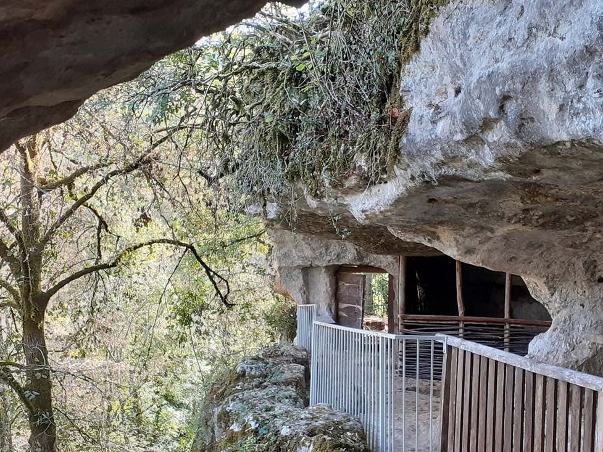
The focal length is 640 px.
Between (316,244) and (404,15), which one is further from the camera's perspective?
(316,244)

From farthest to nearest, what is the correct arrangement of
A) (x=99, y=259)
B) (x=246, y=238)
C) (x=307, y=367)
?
1. (x=246, y=238)
2. (x=307, y=367)
3. (x=99, y=259)

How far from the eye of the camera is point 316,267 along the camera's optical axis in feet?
36.4

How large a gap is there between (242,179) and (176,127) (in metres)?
0.90

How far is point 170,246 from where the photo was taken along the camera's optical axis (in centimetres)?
1153

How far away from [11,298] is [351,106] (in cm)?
489

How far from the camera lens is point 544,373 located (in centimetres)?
345

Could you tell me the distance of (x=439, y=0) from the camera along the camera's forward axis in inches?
141

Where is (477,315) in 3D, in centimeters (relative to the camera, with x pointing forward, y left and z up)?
(1075, -304, -154)

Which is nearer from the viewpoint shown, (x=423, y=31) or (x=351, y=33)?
(x=423, y=31)

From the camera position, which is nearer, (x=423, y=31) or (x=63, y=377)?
(x=423, y=31)

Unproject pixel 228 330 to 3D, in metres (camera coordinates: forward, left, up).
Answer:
(15.48, 1.74, -2.55)

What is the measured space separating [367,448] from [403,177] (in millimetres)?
2397

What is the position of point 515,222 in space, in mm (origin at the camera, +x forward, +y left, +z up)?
(4734, -1617, 29)

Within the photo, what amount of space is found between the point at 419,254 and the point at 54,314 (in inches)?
210

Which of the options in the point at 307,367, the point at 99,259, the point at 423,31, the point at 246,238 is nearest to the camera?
the point at 423,31

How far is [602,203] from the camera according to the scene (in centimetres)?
398

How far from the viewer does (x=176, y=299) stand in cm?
1454

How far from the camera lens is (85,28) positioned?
1.89m

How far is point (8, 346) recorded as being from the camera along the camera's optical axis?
785cm

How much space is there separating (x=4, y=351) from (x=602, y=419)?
21.1 ft

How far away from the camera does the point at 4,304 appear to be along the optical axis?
23.6ft

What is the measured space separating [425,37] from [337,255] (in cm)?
663
